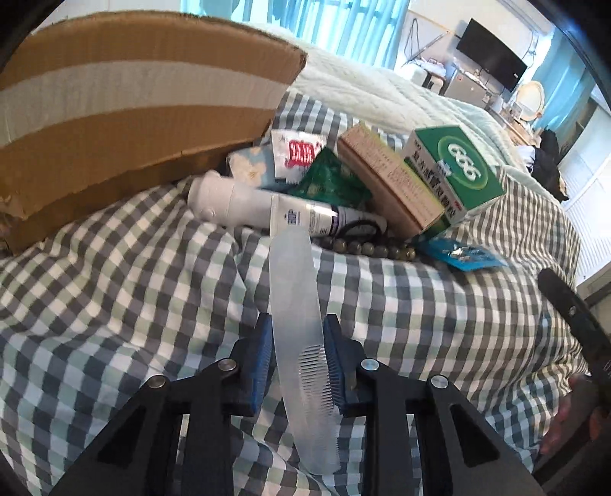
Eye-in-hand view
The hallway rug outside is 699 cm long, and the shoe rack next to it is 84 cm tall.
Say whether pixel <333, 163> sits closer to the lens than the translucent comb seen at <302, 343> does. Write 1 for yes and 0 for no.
0
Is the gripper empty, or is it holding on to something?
Holding something
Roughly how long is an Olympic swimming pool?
An Olympic swimming pool is 50 metres long.
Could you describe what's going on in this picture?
A black two-fingered gripper is holding a pale, see-through comb above rumpled checkered fabric. Behind it are a cardboard box and a small pile of items, including a white tube, a beaded bracelet and some small packages. Further back there are blue curtains, a dark screen and a round mirror.
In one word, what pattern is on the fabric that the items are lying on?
Checkered
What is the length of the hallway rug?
The hallway rug is 699 cm long.
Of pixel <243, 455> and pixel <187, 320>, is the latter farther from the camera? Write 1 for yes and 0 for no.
1
